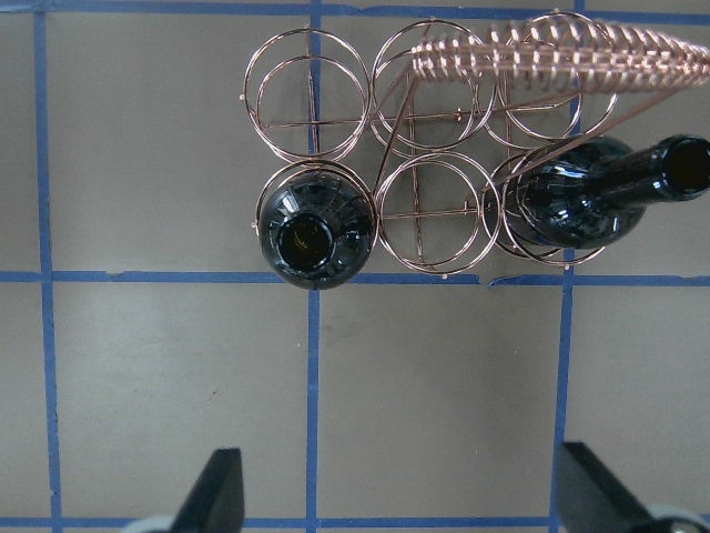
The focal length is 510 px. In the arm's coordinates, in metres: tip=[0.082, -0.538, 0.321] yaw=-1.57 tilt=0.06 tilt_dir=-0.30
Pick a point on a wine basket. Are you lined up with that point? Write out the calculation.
Wine basket: pixel (534, 53)
Going straight down, the gripper lands at: (365, 317)
Offset right in the image ~ 0.039 m
Offset up in the image ~ 0.119 m
Image right, in the arm's axes = (cos(yaw), sin(yaw)) = (cos(-1.57), sin(-1.57)) = (0.001, -1.000)
Image up, in the arm's axes = (-sin(yaw), cos(yaw)) = (1.000, 0.001)
Move = offset right * image right + offset up * image up = 0.039 * (0.001, -1.000) + 0.119 * (1.000, 0.001) = (0.119, -0.039) m
Target = tip + move = (0.082, -0.538) + (0.119, -0.039) = (0.201, -0.577) m
Distance to move = sqrt(0.119**2 + (-0.039)**2) = 0.125 m
Lined up (within 0.02 m)? 0.125 >= 0.02, so no
